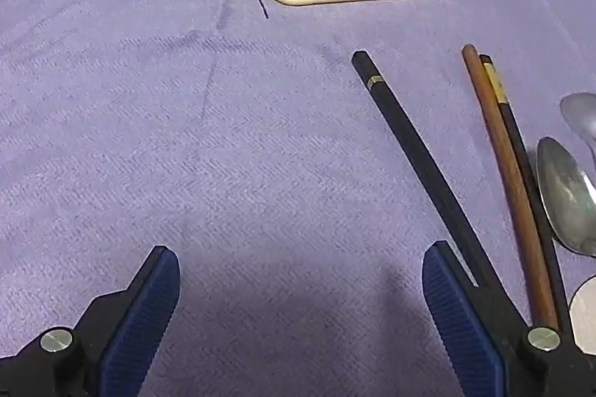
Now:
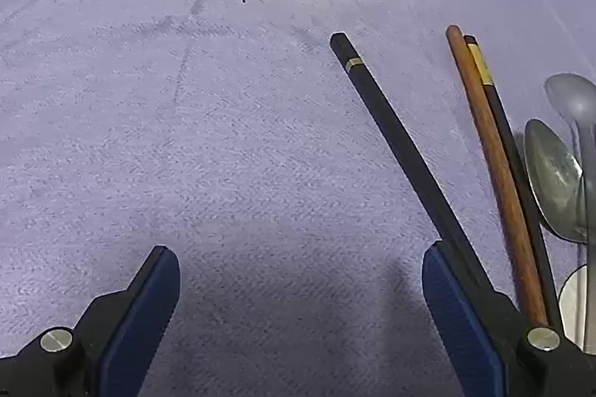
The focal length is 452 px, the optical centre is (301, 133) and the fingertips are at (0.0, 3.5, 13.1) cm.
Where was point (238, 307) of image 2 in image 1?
[267, 315]
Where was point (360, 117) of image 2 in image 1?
[381, 134]
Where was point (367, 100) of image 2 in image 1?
[388, 117]
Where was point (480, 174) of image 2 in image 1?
[495, 189]
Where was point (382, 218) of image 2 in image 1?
[403, 232]
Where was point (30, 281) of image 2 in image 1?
[61, 287]
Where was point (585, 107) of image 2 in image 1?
out of view
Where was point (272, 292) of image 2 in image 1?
[299, 300]
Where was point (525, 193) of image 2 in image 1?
[537, 208]
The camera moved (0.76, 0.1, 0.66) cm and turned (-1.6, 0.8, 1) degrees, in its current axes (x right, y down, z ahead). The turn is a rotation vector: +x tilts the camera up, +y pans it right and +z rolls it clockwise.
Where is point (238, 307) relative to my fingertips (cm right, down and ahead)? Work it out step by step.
Same point in image 1: (267, 315)
Lens distortion: too large to triangulate
Estimated depth ≈ 12.9 cm
Right of the camera ≈ -1.9 cm
Down from the camera ≈ 5.3 cm
Offset = (right, down, depth) - fingertips = (-1.9, 5.3, 12.9) - (0.0, 3.5, 13.1) = (-1.9, 1.8, -0.2) cm
If I closed now, would that point be between the fingertips? maybe
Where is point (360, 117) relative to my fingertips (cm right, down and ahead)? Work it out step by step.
Same point in image 1: (381, 134)
Lens distortion: too large to triangulate
Estimated depth ≈ 18.6 cm
Right of the camera = (x - centre x) * depth / focal length = (360 - 301) * 18.6 / 452 = 2.4 cm
Down from the camera = (y - centre y) * depth / focal length = (117 - 133) * 18.6 / 452 = -0.7 cm
Offset = (right, down, depth) - fingertips = (2.4, -0.7, 18.6) - (0.0, 3.5, 13.1) = (2.4, -4.2, 5.5) cm
If I closed now, would that point be between the fingertips? no
